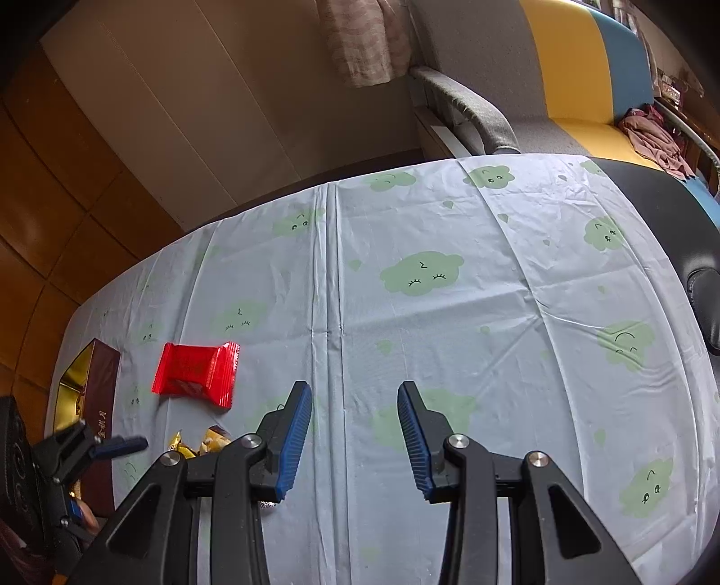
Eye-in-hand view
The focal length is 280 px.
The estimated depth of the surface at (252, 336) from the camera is 25 cm.
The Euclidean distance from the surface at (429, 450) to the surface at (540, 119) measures 107 cm.
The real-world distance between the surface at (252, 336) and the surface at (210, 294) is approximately 10 cm.
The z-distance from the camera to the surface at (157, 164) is 100 cm.
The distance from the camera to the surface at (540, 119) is 60 cm.
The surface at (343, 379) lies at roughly 20 cm from the camera.
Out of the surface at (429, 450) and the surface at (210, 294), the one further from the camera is the surface at (210, 294).
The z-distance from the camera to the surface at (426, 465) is 7 cm.
